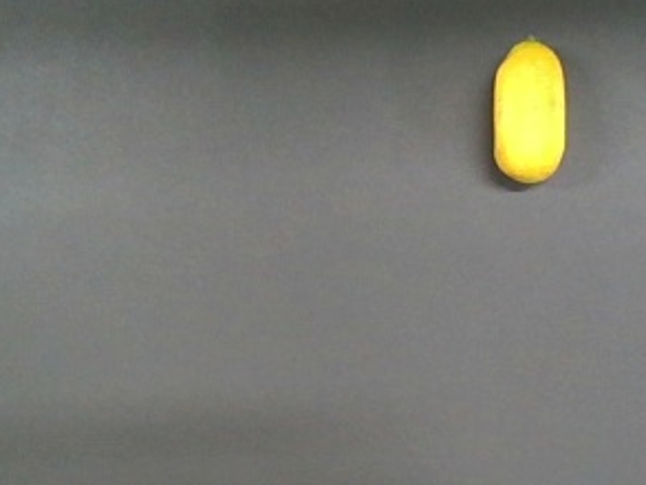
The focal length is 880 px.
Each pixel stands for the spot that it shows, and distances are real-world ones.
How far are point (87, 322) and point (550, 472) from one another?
0.33 metres

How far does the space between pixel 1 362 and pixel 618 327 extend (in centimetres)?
41.4

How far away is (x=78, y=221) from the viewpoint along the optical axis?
594mm

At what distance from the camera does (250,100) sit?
0.57m

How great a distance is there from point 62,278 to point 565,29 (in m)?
0.36

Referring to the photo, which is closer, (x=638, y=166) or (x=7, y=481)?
(x=638, y=166)

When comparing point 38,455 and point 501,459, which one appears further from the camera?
point 38,455

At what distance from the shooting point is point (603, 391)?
56.4cm

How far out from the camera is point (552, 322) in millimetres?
563

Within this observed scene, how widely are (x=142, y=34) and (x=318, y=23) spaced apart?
4.42 inches

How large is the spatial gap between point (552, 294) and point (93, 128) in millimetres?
316

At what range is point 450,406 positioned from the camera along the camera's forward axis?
0.58 metres

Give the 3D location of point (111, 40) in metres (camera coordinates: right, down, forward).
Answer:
(-0.133, -0.127, 0.580)

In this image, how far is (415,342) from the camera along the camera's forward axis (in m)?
0.58

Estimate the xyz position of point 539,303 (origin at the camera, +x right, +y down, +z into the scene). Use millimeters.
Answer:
(141, 40, 563)

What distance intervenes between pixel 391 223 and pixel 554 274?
111 mm

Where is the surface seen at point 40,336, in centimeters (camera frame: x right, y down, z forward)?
(-18.8, 6.4, 60.4)

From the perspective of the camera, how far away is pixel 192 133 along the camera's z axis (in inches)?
22.81

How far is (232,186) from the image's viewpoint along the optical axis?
1.902 feet

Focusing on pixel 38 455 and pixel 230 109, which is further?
pixel 38 455

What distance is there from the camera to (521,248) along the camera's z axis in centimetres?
56.1
